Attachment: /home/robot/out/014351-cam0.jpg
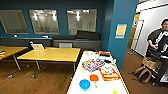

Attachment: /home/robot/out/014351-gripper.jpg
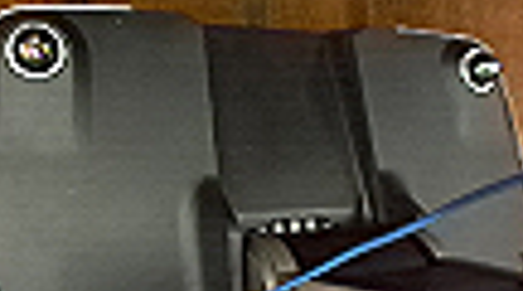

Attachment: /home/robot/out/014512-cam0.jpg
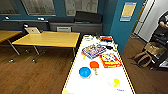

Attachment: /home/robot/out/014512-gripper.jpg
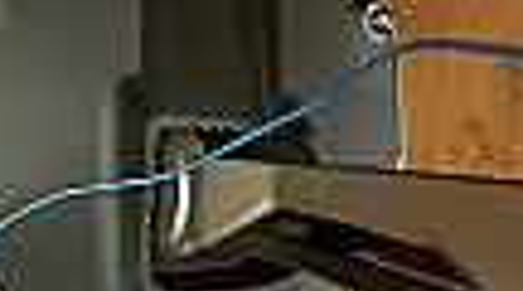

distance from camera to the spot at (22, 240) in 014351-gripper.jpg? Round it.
It's about 36 cm away.

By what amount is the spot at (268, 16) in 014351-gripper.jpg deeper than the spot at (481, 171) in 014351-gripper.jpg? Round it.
25 cm, approximately.

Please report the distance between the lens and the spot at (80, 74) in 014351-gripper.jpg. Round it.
I'd estimate 41 cm.

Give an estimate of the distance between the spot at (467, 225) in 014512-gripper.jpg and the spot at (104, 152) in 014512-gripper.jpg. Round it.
They're about 33 cm apart.

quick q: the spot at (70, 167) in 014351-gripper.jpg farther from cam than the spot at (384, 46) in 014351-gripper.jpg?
No

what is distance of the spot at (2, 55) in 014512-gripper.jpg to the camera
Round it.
Maybe 38 cm.

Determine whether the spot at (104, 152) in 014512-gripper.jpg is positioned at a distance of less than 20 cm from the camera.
No

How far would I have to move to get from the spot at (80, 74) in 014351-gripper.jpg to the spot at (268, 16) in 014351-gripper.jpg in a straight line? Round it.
Roughly 49 cm in a straight line.

